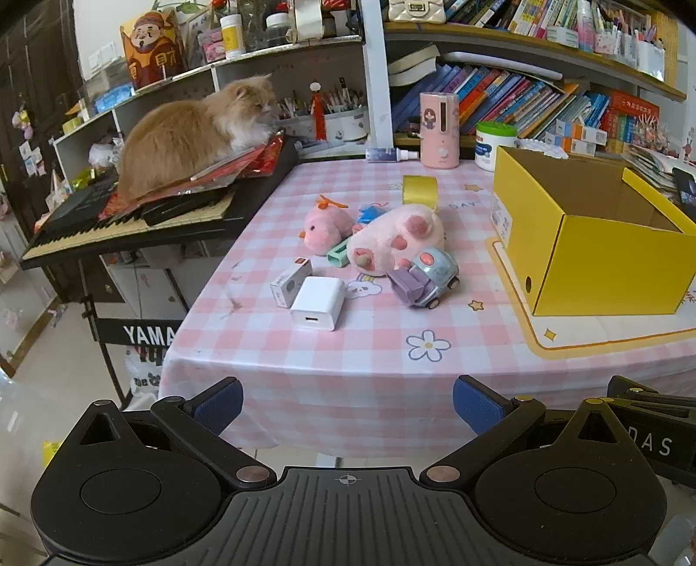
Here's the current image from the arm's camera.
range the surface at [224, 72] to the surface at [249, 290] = 71 cm
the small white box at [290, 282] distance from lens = 34 cm
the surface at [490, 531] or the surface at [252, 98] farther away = the surface at [252, 98]
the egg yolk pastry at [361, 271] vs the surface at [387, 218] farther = not visible
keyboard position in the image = [130, 227]
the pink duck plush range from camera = 40 cm
